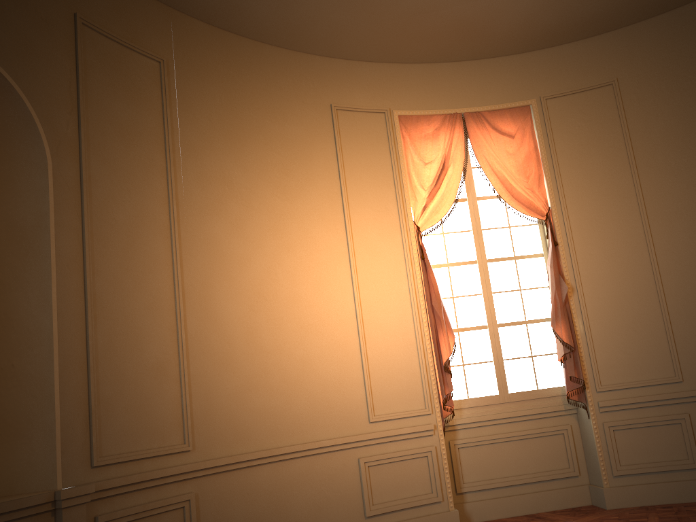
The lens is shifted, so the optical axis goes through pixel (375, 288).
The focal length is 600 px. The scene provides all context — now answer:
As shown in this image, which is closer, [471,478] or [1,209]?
[1,209]

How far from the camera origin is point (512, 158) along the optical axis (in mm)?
5721

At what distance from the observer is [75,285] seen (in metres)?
3.47

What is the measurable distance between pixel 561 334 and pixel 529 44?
277 centimetres

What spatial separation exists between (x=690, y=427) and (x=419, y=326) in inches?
94.6

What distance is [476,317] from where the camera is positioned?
18.4ft

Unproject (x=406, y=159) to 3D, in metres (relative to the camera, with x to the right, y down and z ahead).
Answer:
(0.28, -1.20, 5.58)

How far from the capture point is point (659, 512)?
4.75 m

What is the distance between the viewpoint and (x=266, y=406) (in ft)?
14.6

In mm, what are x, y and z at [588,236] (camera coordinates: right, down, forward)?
(1939, -473, 5484)

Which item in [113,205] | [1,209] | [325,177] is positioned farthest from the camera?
[325,177]

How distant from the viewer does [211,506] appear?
3.96 meters

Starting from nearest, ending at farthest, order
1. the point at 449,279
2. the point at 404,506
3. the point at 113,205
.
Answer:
the point at 113,205
the point at 404,506
the point at 449,279

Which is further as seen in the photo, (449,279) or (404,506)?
(449,279)

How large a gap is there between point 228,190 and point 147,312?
1.22 metres

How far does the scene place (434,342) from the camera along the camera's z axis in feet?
17.0

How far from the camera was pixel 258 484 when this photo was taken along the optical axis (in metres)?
4.26

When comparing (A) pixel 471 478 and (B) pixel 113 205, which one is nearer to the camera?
(B) pixel 113 205

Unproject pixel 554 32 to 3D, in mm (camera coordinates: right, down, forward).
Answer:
(1659, -2379, 5603)

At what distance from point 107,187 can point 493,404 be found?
11.9ft

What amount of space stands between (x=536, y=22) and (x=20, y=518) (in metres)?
5.33

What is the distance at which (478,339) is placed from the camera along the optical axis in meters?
5.56

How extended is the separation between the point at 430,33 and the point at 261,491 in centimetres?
408
